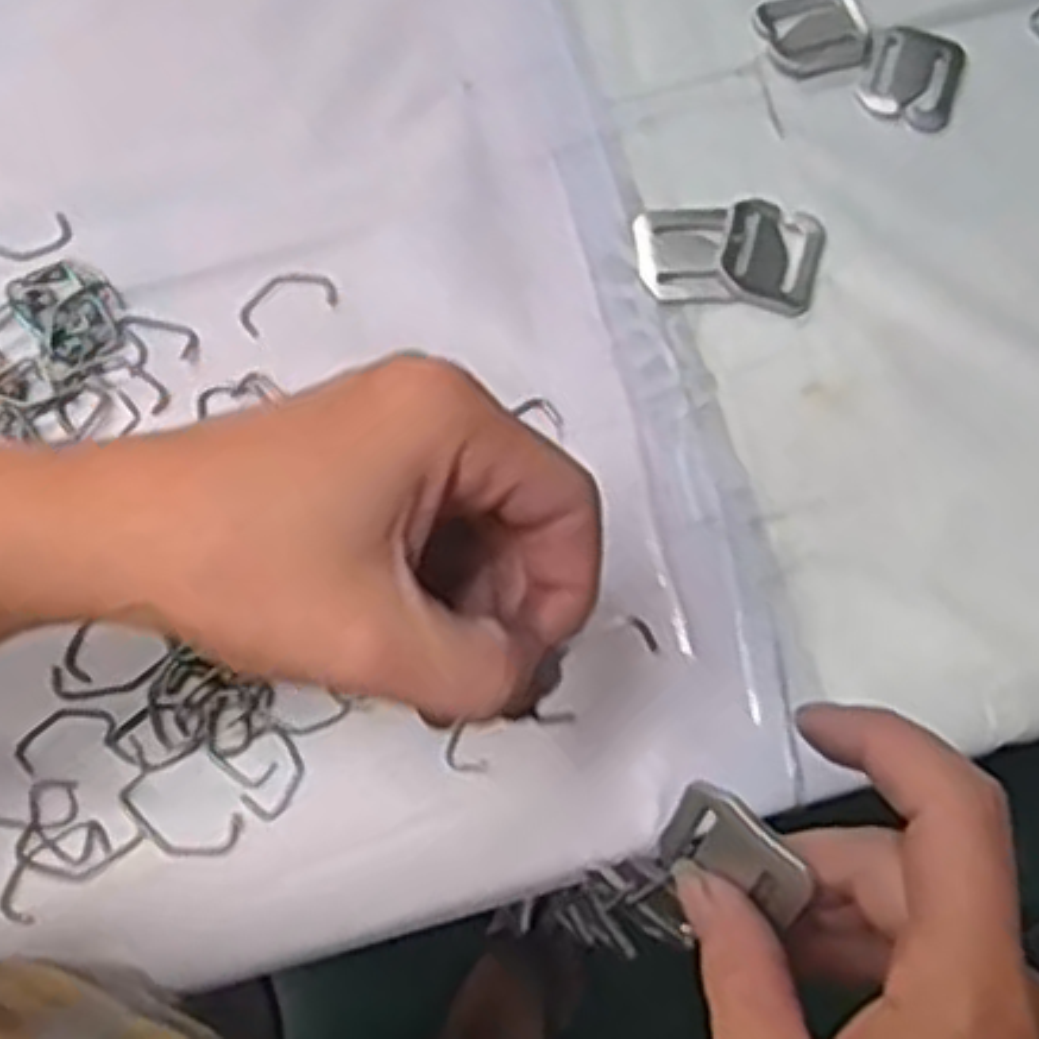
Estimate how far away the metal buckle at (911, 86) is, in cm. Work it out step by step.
Opposite edges: (918, 29), (887, 120)
Physical span ≈ 3.6 cm
Apparent span = √((918 - 887)² + (120 - 29)²) = 96 px
Focal length ≈ 1370 px
Distance = focal length × physical span / apparent span = 1370 × 3.6 / 96 = 51.4 cm
